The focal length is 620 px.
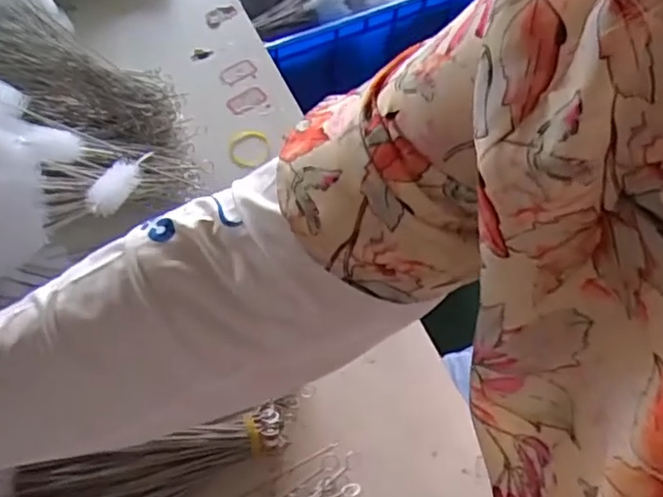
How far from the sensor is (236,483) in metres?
0.38

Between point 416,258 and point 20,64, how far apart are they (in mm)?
346

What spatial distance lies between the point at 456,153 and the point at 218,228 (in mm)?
114

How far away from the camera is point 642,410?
0.21 meters

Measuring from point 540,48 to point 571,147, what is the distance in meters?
0.03

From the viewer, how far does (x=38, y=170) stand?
0.34 meters

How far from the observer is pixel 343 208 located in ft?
0.78

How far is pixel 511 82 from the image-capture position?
19.5 cm

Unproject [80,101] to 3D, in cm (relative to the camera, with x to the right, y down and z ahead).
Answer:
(-19.3, -11.3, 45.2)

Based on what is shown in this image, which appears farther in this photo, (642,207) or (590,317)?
(590,317)

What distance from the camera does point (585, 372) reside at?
0.794ft

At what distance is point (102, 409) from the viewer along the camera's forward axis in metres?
0.28

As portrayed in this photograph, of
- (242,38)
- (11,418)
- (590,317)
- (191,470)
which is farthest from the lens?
(242,38)

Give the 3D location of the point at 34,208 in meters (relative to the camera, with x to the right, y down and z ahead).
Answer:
(-0.178, -0.024, 0.354)

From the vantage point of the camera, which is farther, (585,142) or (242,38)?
(242,38)

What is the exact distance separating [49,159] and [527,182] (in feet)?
0.89

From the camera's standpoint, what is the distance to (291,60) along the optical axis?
976mm

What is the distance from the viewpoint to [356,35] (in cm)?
99.6

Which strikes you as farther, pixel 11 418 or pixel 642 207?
pixel 11 418

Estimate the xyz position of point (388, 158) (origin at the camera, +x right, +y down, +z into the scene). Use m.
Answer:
(0.020, -0.033, 0.227)

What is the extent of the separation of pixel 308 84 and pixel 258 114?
1.547 ft

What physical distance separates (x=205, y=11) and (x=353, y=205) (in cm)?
49.1

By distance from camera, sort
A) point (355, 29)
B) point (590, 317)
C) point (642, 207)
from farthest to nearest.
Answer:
point (355, 29) → point (590, 317) → point (642, 207)
